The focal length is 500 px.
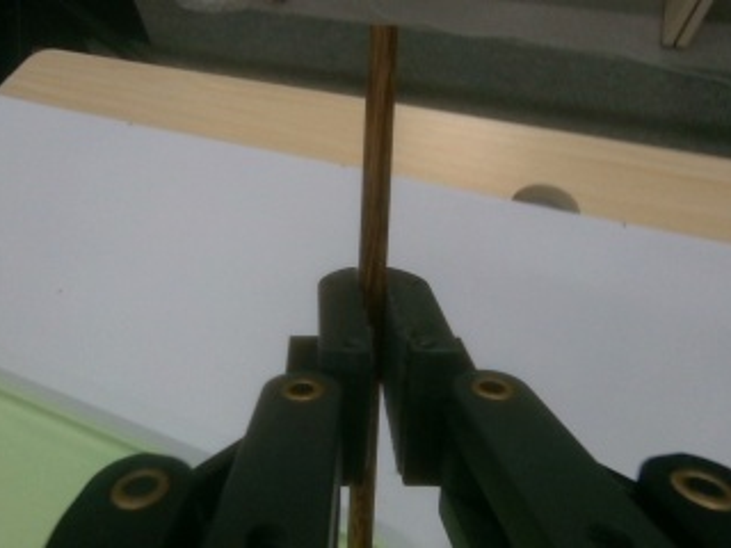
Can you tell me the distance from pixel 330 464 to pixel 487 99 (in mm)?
1477

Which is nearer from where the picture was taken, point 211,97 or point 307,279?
point 307,279

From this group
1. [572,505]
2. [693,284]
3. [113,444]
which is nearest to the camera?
[572,505]

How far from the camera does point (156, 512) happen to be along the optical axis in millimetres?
50

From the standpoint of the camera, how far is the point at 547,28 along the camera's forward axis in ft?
5.050

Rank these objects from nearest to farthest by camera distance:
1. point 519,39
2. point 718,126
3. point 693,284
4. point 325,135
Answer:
point 693,284 → point 325,135 → point 718,126 → point 519,39

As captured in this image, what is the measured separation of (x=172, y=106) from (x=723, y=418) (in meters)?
0.474

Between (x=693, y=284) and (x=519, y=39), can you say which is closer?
(x=693, y=284)

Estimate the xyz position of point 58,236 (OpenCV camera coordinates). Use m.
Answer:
(-0.234, -0.029, 0.358)

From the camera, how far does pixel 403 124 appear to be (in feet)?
1.389

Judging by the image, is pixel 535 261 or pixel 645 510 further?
pixel 535 261

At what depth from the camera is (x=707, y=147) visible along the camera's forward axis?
1.294 metres

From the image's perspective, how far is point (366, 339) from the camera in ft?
0.258

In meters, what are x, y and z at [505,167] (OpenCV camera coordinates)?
(0.108, -0.083, 0.397)

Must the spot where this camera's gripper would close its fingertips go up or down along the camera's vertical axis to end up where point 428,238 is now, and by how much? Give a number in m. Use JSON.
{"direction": "up", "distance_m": 0.030}

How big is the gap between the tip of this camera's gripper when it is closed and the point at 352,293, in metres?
0.019

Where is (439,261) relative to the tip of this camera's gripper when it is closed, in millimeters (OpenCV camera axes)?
(49, -15, 220)

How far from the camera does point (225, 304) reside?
323mm

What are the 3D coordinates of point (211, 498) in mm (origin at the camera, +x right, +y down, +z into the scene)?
(-19, 28, 59)

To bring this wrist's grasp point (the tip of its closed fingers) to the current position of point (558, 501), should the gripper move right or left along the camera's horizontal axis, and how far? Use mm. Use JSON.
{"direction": "right", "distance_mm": 20}

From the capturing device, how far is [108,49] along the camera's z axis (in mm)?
1346

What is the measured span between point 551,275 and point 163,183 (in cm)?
29.1

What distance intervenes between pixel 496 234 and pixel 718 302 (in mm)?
132

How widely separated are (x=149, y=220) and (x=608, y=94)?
1388mm

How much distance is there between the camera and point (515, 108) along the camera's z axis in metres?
1.382

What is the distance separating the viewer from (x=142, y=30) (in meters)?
1.438

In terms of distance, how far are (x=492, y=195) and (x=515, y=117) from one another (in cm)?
108.6
